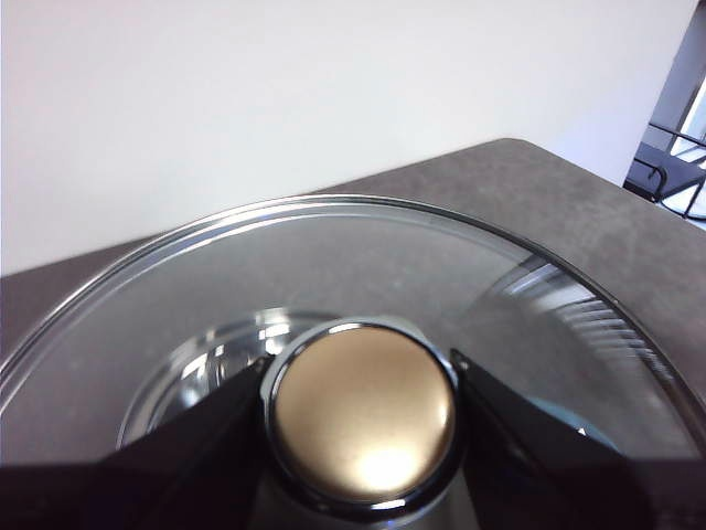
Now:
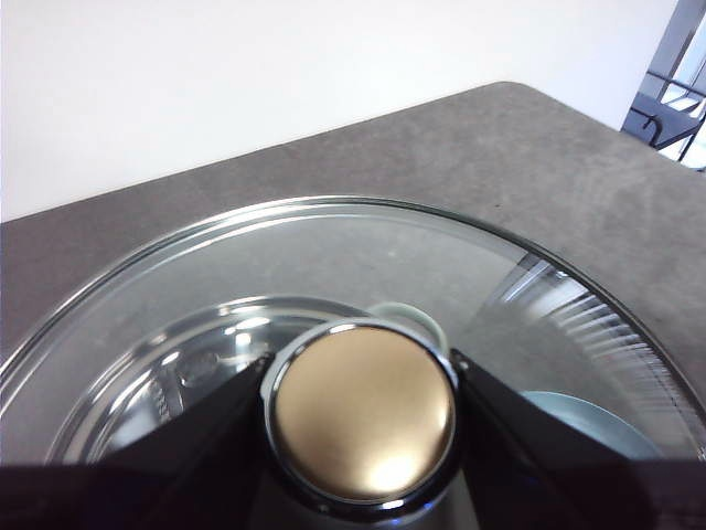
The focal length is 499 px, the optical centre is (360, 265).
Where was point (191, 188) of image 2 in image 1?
hidden
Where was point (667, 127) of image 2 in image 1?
[672, 177]
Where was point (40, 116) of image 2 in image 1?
[109, 170]
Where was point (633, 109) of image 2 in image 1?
[639, 161]
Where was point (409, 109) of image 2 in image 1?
[419, 163]
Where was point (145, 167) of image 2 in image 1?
[190, 212]
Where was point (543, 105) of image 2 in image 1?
[540, 159]
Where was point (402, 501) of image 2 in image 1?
moved
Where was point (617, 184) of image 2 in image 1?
[603, 229]
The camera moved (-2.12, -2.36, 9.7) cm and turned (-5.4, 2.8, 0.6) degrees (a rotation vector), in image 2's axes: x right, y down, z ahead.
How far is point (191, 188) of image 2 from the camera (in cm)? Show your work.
Same point in image 1: hidden, so can't triangulate
Depth ≈ 68.4 cm
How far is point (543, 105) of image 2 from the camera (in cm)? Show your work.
Same point in image 1: (540, 159)
Lens distortion: small
With the camera's turn undone = (540, 159) rotated by (5.4, -2.8, -0.6) degrees = (516, 109)
Shift in x = 516 - 543 = -27 px
Pixels from centre = 516 - 360 = 156 px
Depth = (focal length × move right - pixels from centre × move ahead) / shift = (499 × (-2.12) - 156 × 9.7) / (-27) = (-1057.88 - 1513.2) / (-27) = -2571.08 / (-27) = 95.2 cm
